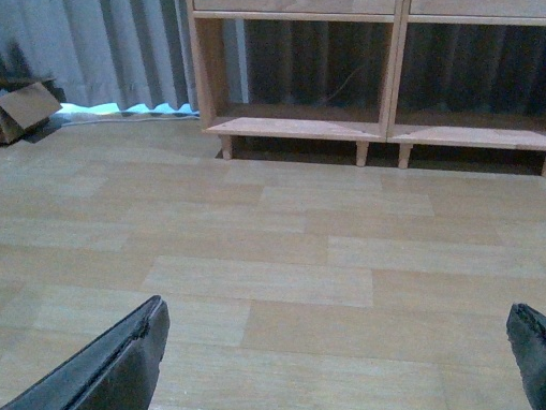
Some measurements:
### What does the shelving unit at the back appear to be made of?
It appears to be made of light-coloured wood.

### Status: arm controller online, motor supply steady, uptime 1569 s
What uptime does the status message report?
1569 s

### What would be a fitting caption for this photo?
An open wooden shelving unit stands in front of long curtains in a room with a bare floor.

### How much distance lies between the surface at (467, 275) and the floor at (278, 231), point to point? (in meters) Use a full sentence.
The floor at (278, 231) lies at a distance from the surface at (467, 275) of about 0.447 meters.

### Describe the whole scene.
A pale, plank-patterned floor stretches toward a wooden unit with open compartments and short legs. Long grey-blue curtains hang behind it, with light showing under their hem on the left. A brown box-like object sits at the left edge, and dark gripper fingers show in the lower corners.

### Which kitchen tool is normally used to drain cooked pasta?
A colander

